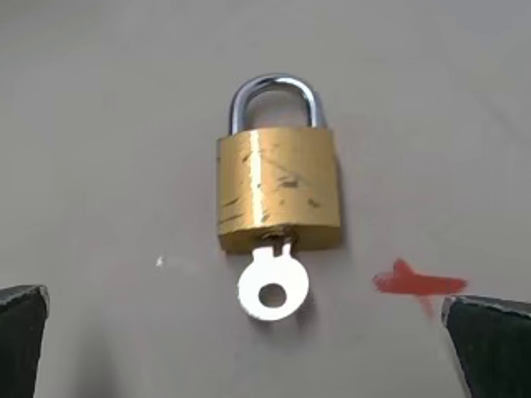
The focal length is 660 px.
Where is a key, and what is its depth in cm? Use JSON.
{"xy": [274, 284], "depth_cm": 12.3}
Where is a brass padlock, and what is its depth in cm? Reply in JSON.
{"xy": [281, 186], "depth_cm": 12.2}
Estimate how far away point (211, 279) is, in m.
0.14
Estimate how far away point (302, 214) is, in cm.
12.0
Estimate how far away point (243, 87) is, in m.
0.15
